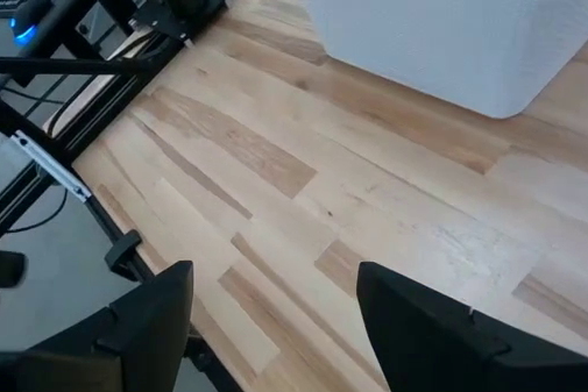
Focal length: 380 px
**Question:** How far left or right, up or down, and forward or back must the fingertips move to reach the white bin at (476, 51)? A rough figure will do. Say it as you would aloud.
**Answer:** right by twenty centimetres, then up by seven centimetres, then forward by twenty-seven centimetres

